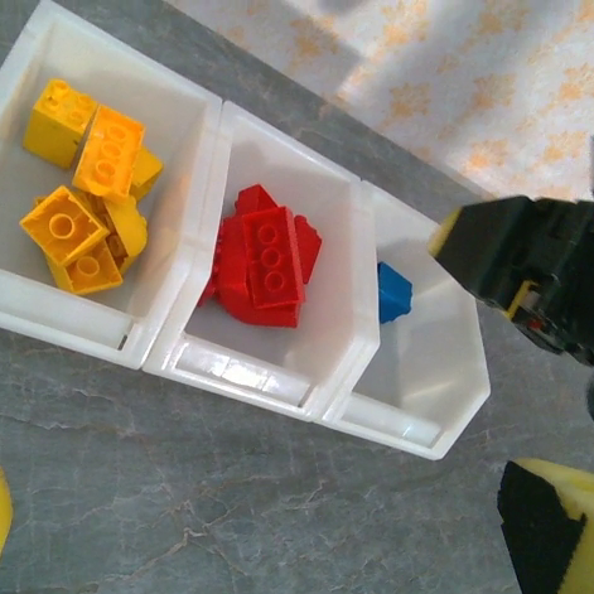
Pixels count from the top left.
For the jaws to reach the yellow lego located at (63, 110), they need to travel 4.6 inches left, 1.9 inches up and 10.0 inches forward.
